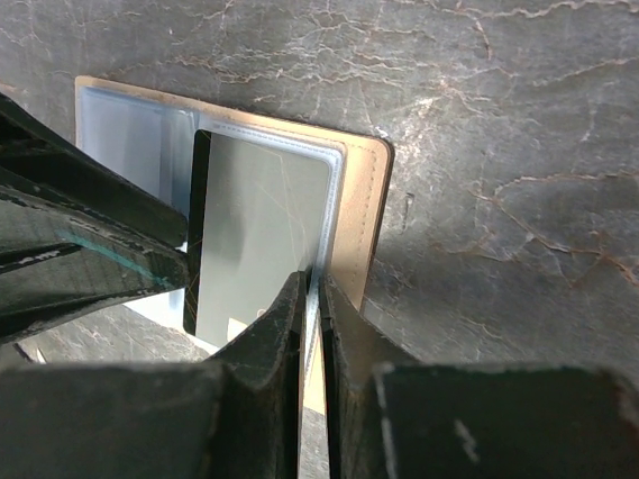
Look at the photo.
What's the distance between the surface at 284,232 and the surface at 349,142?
roughly 40 mm
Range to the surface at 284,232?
roughly 156 mm
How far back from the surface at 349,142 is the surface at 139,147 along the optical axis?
roughly 53 mm
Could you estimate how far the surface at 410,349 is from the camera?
roughly 145 mm
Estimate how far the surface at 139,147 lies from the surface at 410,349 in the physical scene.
roughly 139 mm
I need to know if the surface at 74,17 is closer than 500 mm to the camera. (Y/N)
Y
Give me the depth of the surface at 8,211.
roughly 122 mm
